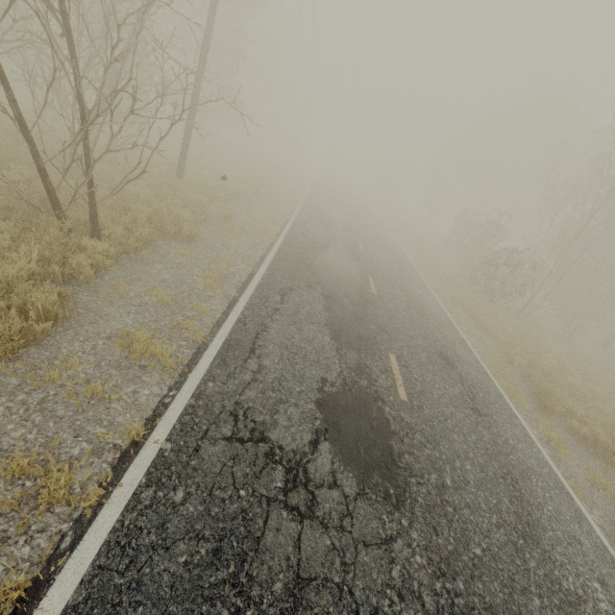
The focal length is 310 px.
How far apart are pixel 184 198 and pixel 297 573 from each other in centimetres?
1037

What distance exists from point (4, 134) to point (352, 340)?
37.4ft

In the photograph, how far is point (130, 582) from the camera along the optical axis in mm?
2451

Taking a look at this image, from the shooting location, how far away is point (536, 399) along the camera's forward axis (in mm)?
9336

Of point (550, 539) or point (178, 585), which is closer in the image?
point (178, 585)

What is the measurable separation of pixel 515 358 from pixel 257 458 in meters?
10.4

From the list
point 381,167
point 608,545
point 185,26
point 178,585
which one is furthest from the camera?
point 381,167

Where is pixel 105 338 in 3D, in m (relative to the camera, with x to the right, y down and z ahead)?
(-3.00, 0.46, 4.57)

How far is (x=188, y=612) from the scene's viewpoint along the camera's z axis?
7.96 ft

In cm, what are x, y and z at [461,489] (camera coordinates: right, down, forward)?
(231, 273, 461)

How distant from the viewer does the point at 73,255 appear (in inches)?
216

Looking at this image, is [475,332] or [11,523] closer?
[11,523]

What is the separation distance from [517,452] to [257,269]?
7.21 m

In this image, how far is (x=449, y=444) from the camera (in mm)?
5371

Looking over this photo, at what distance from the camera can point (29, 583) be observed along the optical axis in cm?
228

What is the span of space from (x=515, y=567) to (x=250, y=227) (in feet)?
36.4

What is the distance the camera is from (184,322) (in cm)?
531

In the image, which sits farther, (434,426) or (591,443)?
(591,443)

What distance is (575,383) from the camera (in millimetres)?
11023

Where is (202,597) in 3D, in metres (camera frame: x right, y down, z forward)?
(-0.86, 2.38, 2.53)

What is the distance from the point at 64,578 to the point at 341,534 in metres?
2.47

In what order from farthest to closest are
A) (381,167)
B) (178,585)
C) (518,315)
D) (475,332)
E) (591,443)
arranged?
(381,167), (518,315), (475,332), (591,443), (178,585)
